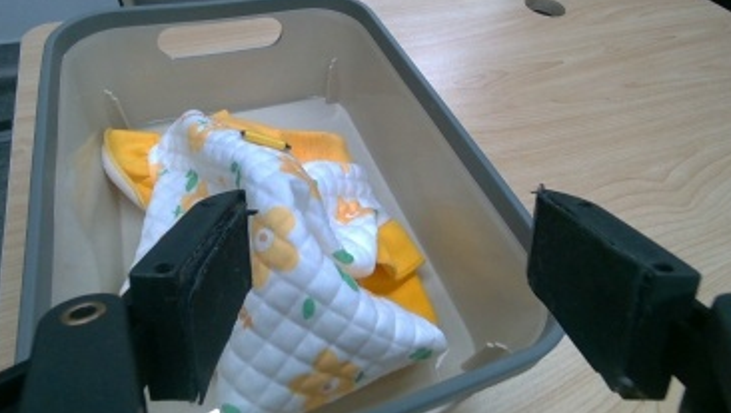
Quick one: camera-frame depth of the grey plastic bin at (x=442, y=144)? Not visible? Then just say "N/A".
9.2 inches.
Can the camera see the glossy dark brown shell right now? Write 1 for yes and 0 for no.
0
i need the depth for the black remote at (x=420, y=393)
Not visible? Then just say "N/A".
N/A
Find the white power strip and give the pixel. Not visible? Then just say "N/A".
N/A
